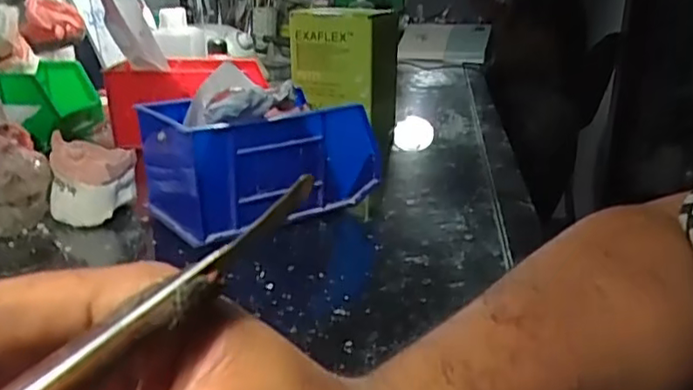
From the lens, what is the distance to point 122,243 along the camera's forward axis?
1.653 ft

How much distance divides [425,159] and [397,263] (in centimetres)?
26.5

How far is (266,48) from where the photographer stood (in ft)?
5.123

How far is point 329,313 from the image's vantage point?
1.202 feet

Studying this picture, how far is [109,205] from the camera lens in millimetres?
496

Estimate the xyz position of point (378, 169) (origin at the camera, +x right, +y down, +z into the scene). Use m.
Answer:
(0.028, -0.022, 0.541)

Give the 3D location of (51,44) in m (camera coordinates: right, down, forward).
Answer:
(-0.362, -0.186, 0.784)

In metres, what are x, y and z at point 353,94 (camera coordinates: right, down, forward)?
(0.009, -0.115, 0.723)

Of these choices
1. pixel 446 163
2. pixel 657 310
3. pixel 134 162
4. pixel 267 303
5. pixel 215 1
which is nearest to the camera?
pixel 657 310

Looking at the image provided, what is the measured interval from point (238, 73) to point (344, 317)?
0.252 meters

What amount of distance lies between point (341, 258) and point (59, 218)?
0.758ft

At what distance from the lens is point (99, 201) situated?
1.598 ft

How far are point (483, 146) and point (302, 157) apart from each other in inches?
11.99

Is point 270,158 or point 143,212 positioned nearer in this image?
point 270,158

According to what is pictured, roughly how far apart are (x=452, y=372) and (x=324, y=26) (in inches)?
22.22

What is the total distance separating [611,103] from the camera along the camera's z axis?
182.7cm

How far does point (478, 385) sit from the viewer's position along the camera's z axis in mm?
200

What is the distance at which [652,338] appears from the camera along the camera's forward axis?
0.821ft

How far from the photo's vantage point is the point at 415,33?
1.521 metres

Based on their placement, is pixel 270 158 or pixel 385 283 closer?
pixel 385 283

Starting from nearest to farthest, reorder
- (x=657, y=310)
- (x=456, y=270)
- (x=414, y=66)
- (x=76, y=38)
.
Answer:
(x=657, y=310) → (x=456, y=270) → (x=76, y=38) → (x=414, y=66)

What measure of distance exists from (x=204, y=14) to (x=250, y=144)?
46.30 inches

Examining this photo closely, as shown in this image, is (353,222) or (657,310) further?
(353,222)
